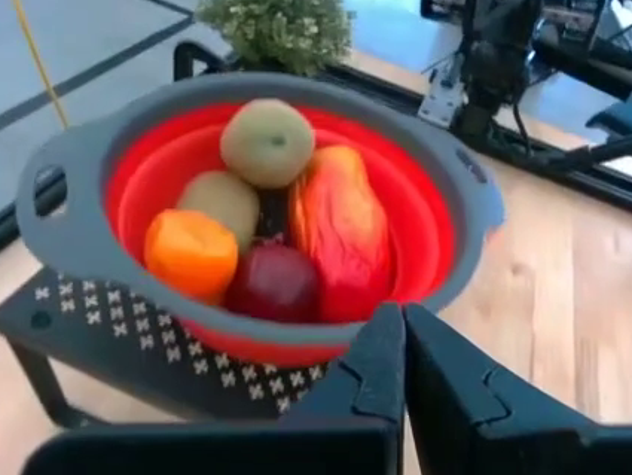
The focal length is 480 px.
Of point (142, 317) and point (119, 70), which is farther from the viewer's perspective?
point (119, 70)

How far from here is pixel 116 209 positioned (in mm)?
244

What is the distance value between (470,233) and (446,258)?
18 millimetres

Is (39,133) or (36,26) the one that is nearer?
(39,133)

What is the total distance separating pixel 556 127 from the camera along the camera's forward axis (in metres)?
0.811

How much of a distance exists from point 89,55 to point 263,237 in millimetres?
2663

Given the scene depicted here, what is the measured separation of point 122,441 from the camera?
37 mm

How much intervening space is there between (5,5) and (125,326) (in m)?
3.207

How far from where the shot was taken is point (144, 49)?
2.651m

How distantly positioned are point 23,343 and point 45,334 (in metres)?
0.014

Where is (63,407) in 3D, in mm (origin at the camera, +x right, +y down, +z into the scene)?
(-180, 121, 357)

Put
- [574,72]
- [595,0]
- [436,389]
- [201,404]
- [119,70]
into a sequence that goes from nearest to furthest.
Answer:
1. [436,389]
2. [201,404]
3. [595,0]
4. [574,72]
5. [119,70]

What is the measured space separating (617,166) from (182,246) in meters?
0.799

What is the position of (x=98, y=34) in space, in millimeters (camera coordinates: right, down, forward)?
(-1171, -1098, 2689)

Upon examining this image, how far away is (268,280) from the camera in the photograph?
0.229m

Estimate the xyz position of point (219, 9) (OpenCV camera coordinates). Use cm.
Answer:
(-11.2, -26.6, 57.0)

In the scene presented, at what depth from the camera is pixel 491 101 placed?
2.241 ft

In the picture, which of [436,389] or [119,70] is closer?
[436,389]

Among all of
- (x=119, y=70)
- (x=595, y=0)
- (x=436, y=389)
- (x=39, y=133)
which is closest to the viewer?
(x=436, y=389)

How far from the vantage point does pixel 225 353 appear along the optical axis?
0.256 metres

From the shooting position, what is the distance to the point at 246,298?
22.6 cm

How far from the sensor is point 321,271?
0.252 m

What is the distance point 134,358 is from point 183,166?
0.114m
